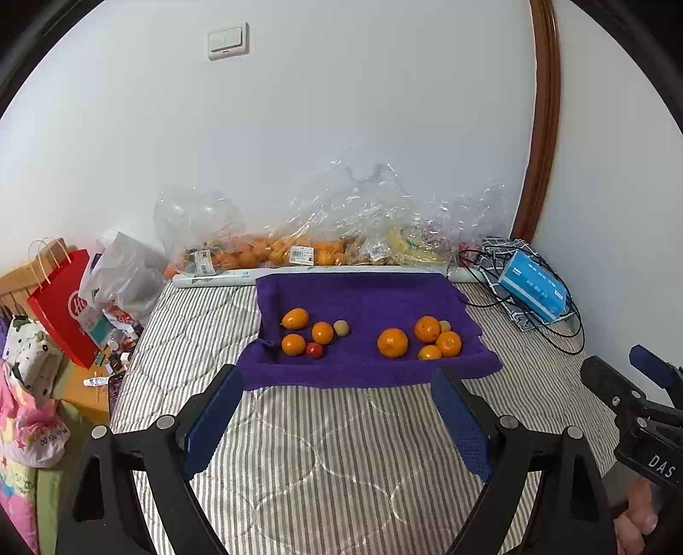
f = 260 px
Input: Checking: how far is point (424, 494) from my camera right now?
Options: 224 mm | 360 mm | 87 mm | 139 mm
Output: 224 mm
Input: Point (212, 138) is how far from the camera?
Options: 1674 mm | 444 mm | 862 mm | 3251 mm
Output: 444 mm
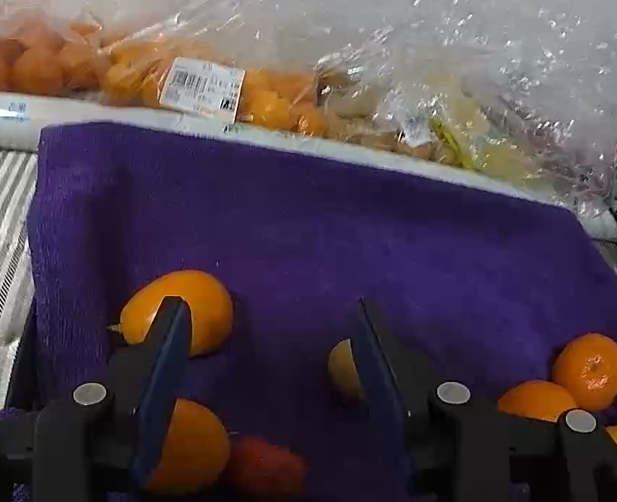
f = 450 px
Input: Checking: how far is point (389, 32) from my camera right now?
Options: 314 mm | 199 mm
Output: 314 mm
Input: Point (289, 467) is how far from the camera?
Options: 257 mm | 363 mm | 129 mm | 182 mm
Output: 129 mm
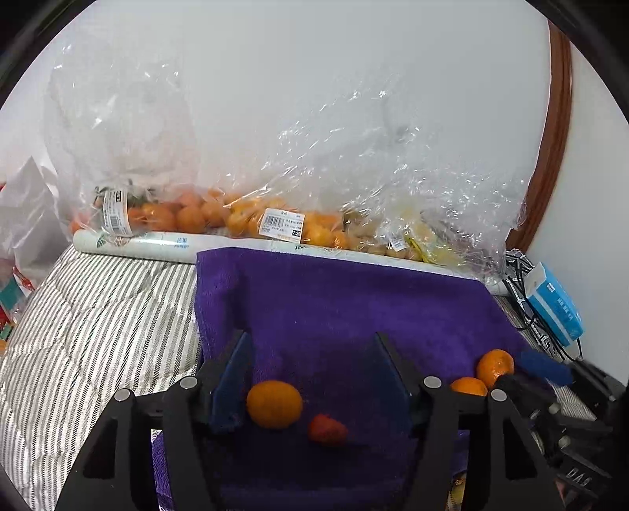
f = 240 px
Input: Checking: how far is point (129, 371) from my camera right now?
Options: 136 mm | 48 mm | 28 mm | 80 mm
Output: 136 mm
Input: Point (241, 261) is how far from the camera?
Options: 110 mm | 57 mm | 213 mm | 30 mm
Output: 213 mm
